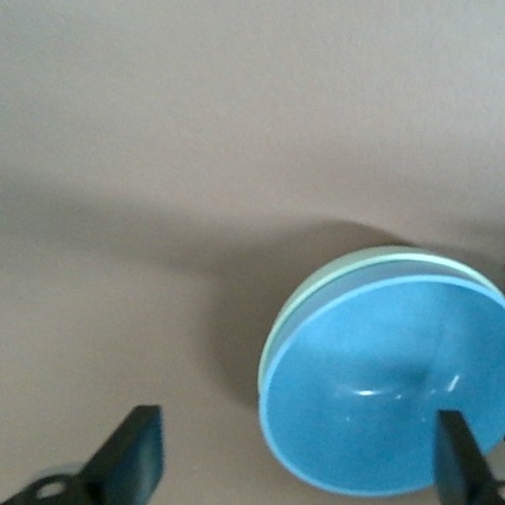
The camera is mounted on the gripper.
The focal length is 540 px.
The blue bowl @ x=405, y=339 is how far from the camera? Tell me briefly.
Approximately 301 millimetres.
Tell me the sideways distance I'd have to cover to line up with the blue bowl @ x=405, y=339. Tell me briefly.
About 51 millimetres to the right, I think.
